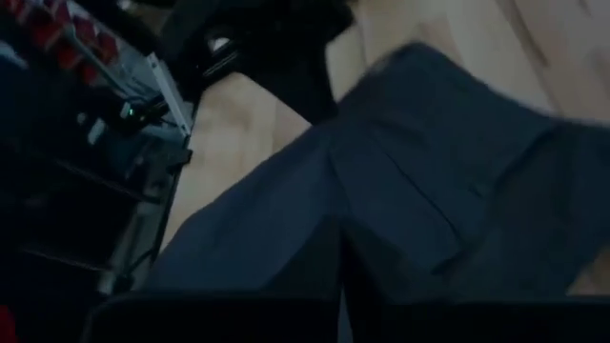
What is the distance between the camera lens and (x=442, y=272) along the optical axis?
0.646 ft

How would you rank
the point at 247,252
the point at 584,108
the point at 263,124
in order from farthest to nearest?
the point at 263,124 > the point at 247,252 > the point at 584,108

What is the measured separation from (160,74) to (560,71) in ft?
1.741

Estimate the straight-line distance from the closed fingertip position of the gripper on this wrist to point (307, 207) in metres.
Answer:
0.177

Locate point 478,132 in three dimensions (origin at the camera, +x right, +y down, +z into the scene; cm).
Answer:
(12.9, -3.0, 23.0)

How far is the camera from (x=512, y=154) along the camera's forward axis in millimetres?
209

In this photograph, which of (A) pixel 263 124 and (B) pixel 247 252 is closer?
(B) pixel 247 252

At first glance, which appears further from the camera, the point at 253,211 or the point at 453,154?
the point at 253,211

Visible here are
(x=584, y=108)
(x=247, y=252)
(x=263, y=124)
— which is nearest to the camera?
(x=584, y=108)

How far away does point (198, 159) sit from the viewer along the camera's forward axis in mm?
493

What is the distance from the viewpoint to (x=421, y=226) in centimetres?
21.6

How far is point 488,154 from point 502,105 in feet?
0.147

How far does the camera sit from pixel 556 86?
22.9 centimetres

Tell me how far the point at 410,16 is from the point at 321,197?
0.245 meters

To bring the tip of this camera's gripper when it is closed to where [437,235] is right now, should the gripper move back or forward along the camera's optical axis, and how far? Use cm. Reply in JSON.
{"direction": "forward", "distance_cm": 9.8}

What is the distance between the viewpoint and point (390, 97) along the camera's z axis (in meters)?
0.286

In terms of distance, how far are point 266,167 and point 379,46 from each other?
197mm

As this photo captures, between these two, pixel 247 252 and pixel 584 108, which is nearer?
pixel 584 108

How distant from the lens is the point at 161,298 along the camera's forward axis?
35 millimetres

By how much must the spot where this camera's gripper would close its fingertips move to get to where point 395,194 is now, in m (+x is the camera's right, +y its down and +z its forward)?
(0.059, -0.001, 0.131)

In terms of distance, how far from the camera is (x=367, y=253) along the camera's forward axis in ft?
0.243

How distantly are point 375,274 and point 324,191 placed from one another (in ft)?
0.715

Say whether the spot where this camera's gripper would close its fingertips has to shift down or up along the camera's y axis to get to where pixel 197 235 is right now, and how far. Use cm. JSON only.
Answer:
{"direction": "down", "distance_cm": 4.9}

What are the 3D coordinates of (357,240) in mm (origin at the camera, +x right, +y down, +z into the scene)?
(14, 18, 82)

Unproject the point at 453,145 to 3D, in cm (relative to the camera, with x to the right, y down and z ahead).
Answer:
(11.2, -2.1, 23.5)

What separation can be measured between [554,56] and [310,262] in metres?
0.282

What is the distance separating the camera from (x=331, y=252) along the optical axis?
0.245ft
